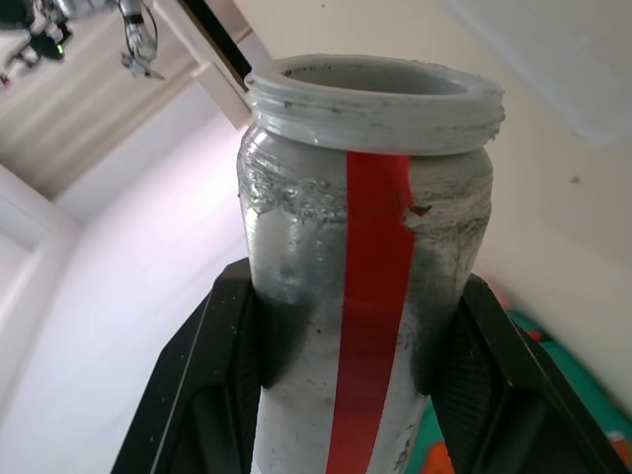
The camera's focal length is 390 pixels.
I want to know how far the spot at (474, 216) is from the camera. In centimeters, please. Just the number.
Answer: 6.2
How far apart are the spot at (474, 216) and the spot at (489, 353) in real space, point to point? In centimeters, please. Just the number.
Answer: 2.2
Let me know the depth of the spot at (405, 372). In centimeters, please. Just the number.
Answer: 7.3
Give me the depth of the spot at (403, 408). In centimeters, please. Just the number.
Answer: 7.9
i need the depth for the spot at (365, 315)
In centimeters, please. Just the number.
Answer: 6.5
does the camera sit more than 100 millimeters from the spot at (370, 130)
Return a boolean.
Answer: false
